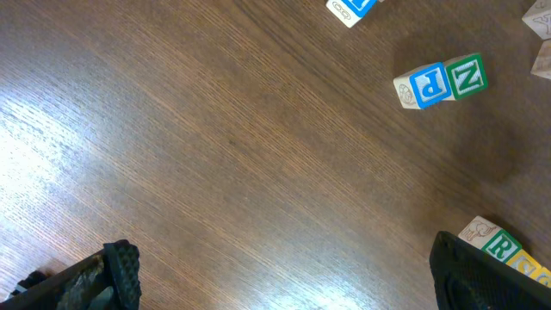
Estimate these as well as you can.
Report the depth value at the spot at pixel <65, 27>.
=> About 242 millimeters from the camera.
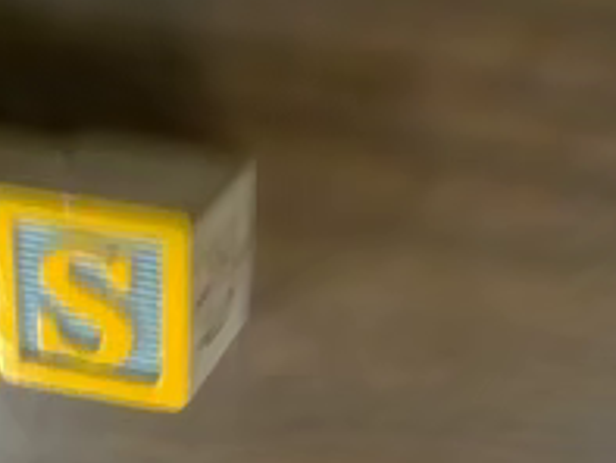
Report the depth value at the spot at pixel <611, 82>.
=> About 145 millimeters from the camera.
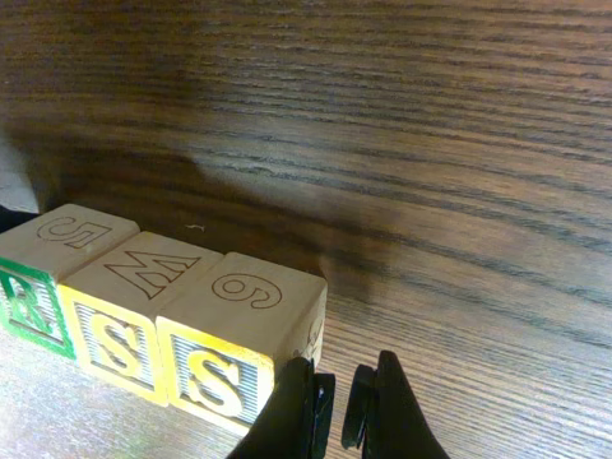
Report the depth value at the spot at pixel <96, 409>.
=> About 198 millimeters from the camera.
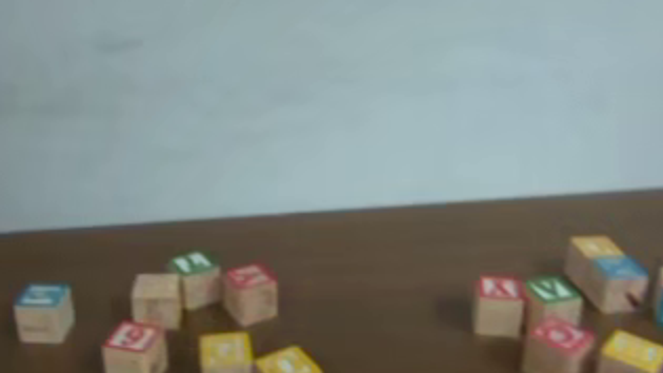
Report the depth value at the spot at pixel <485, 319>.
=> About 492 millimeters from the camera.
